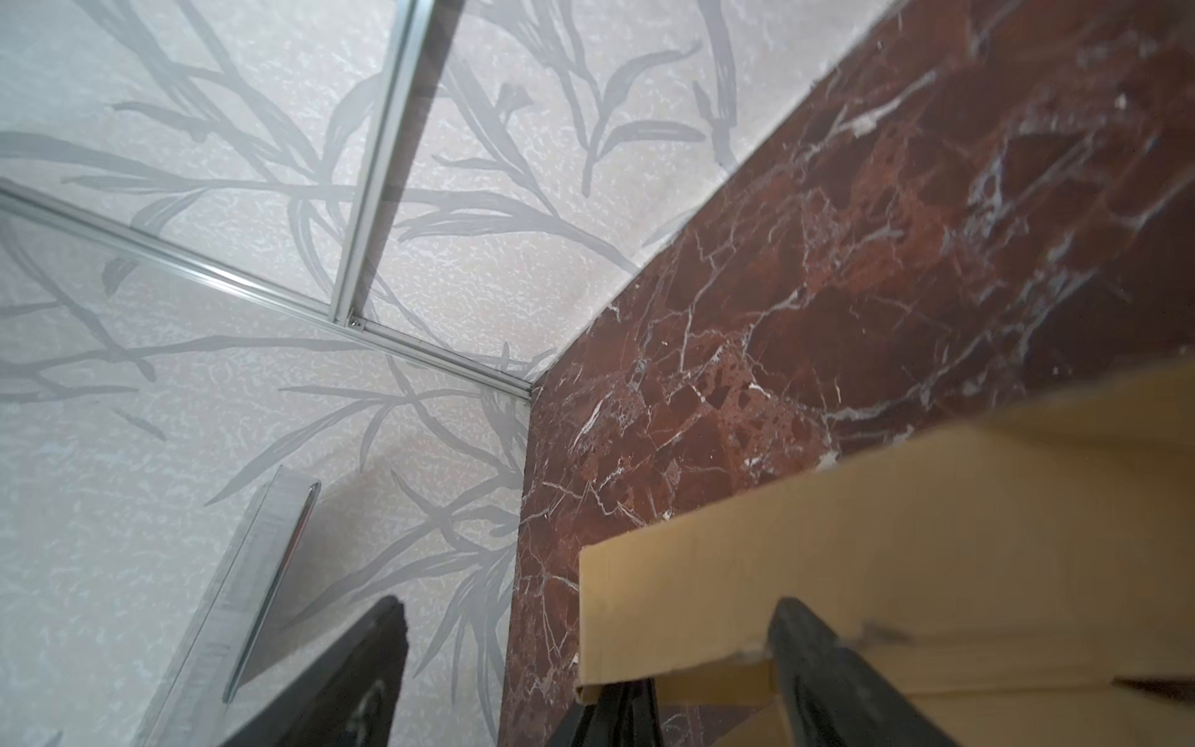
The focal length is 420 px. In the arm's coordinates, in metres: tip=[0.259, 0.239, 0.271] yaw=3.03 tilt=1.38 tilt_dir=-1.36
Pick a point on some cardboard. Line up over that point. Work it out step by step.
Cardboard: at (1002, 538)
Going straight down, the gripper lands at: (1043, 695)
Offset right in the picture ≈ 0.060 m, ignoring height (the point only appears left of the landing spot because of the viewpoint)
Offset up in the picture ≈ 0.011 m
Picture right, in the arm's axes = (cos(yaw), sin(yaw)) = (cos(3.03), sin(3.03)) = (-0.994, 0.111)
Picture up, in the arm's axes = (-sin(yaw), cos(yaw)) = (-0.111, -0.994)
Move = offset right * picture right + offset up * picture up = 0.060 * (-0.994, 0.111) + 0.011 * (-0.111, -0.994) = (-0.061, -0.004) m
Target = tip + move = (0.259, 0.239) + (-0.061, -0.004) = (0.198, 0.235) m
Length of the move = sqrt((-0.061)^2 + (-0.004)^2) = 0.061 m
Lined up before moving (within 0.02 m)? 0.061 >= 0.02, so no
